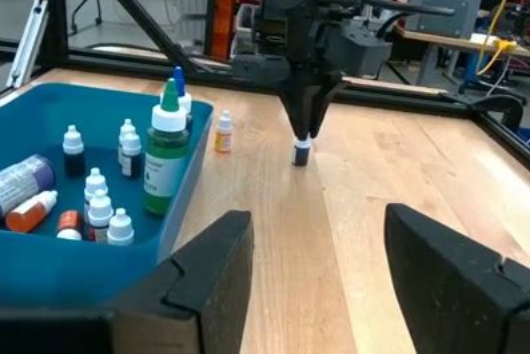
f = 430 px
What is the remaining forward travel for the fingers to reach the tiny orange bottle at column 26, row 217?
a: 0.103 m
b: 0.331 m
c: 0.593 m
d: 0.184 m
d
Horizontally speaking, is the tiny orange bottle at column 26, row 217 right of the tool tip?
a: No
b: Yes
a
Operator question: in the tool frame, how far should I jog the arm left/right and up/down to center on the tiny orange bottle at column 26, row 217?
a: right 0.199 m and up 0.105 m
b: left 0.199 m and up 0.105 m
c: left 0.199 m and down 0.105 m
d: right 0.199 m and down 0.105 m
c
